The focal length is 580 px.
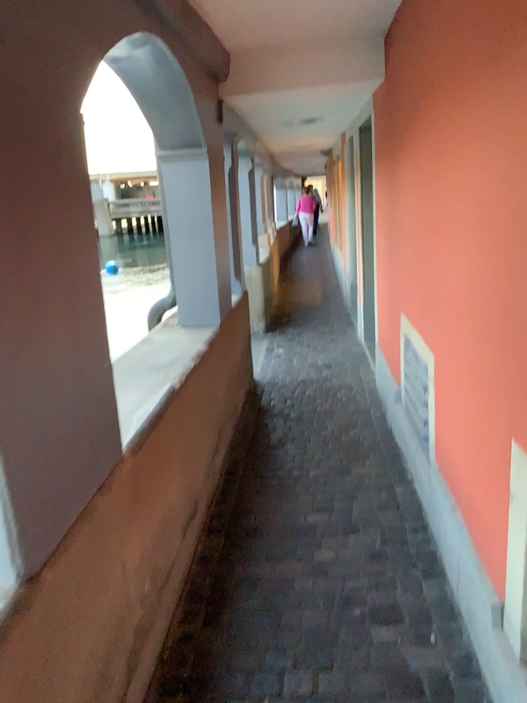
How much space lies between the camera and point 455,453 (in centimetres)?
181

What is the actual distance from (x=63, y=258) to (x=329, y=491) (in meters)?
1.90

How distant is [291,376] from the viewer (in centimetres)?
455

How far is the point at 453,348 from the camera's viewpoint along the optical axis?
192cm

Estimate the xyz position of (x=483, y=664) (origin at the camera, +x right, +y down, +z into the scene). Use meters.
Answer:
(0.60, 0.87, 1.58)

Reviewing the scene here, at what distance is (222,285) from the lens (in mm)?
3791

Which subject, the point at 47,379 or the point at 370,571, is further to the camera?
the point at 370,571

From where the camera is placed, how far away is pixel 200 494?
8.57ft

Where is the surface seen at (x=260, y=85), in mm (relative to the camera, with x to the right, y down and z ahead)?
(-9, -1529, 3453)

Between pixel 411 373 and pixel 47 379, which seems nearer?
pixel 47 379

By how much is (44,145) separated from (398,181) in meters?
2.06

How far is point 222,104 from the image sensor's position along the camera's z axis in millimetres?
3639

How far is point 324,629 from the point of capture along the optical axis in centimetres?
191

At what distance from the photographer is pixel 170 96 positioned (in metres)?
2.72

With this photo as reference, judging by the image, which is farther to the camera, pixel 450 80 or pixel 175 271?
pixel 175 271

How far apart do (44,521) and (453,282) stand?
4.66ft

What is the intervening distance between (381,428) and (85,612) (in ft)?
8.06

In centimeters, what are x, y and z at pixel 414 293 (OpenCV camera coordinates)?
(69, -23, 265)

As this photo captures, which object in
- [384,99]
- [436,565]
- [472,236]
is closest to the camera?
[472,236]

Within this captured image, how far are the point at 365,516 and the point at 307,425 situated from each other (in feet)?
3.64

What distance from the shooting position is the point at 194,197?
3.20 meters

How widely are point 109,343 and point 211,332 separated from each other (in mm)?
640

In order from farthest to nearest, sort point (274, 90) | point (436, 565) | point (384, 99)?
point (274, 90), point (384, 99), point (436, 565)
